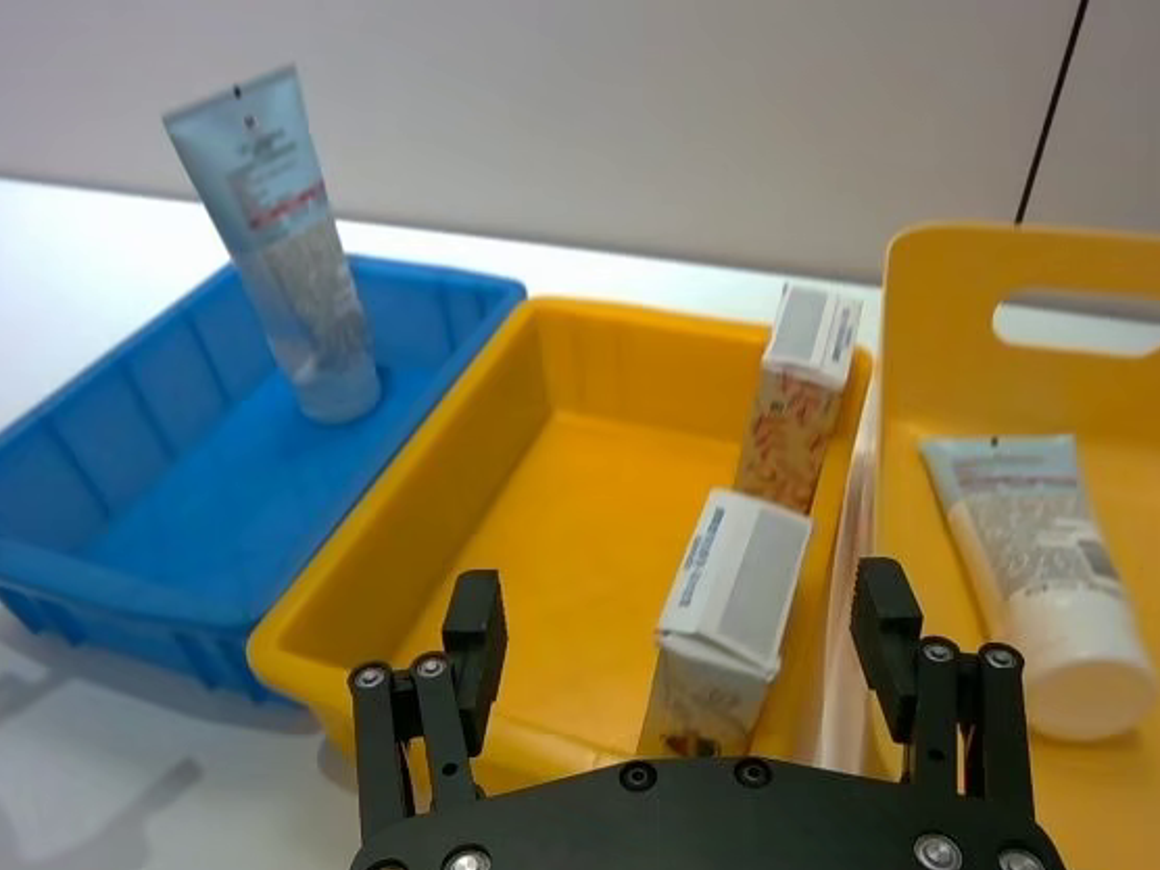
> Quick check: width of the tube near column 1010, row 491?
53 mm
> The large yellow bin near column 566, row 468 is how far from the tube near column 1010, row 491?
214 mm
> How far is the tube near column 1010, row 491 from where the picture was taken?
374 mm
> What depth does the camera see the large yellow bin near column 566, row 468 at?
421 mm
